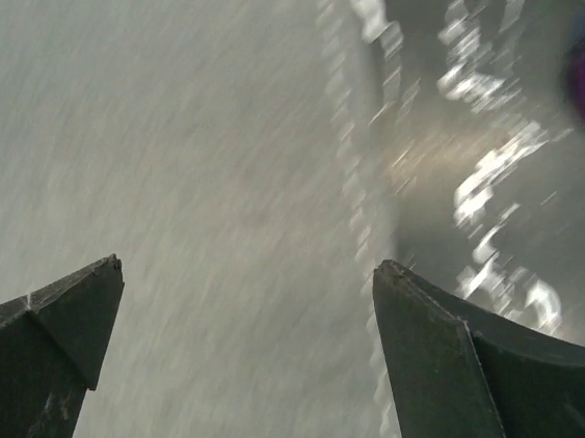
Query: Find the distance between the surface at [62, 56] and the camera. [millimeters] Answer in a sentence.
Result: From the viewpoint of this photo, the surface at [62, 56] is 340 millimeters away.
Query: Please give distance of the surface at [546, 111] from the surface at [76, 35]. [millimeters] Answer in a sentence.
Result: The estimated distance from the surface at [76, 35] to the surface at [546, 111] is 333 millimeters.
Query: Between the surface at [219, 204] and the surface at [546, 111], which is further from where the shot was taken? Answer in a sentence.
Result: Seen from the camera, of the surface at [546, 111] and the surface at [219, 204] the further one is the surface at [219, 204].
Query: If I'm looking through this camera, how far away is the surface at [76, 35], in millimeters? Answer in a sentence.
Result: Relative to the camera, the surface at [76, 35] sits at a depth of 338 millimeters.
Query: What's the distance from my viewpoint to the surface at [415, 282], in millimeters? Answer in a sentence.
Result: The surface at [415, 282] appears at a camera distance of 121 millimeters.
